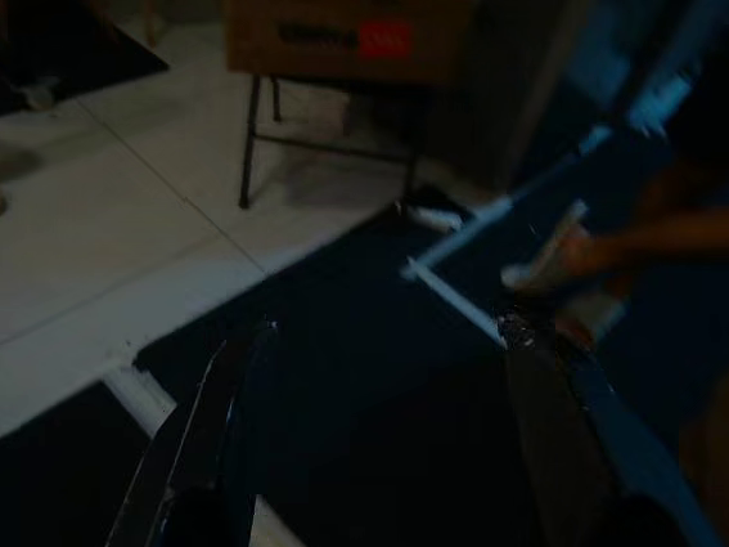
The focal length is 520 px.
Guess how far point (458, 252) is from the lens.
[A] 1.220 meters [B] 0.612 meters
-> [A] 1.220 meters
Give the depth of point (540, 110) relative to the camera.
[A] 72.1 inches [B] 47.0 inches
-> [B] 47.0 inches
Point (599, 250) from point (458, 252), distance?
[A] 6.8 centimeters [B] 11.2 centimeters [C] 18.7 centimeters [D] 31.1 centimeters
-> [D] 31.1 centimeters
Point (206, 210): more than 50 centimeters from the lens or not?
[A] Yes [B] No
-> [A] Yes
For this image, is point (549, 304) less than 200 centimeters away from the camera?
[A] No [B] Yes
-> [B] Yes
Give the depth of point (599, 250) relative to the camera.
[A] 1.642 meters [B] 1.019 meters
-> [B] 1.019 meters
